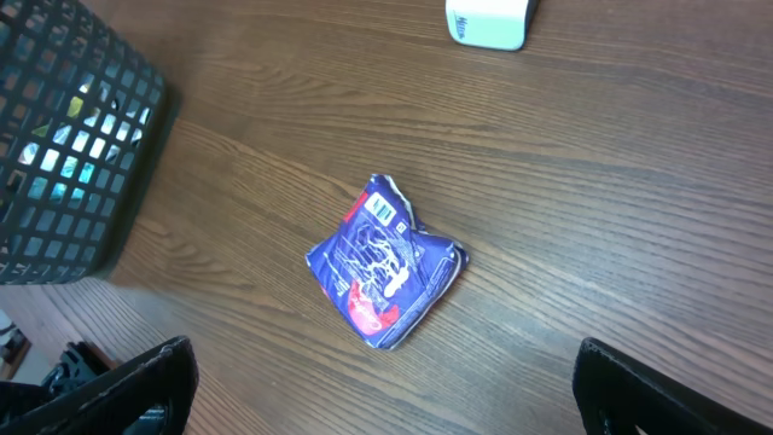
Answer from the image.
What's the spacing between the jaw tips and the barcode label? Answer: 11.6 inches
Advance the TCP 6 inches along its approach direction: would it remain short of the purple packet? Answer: yes
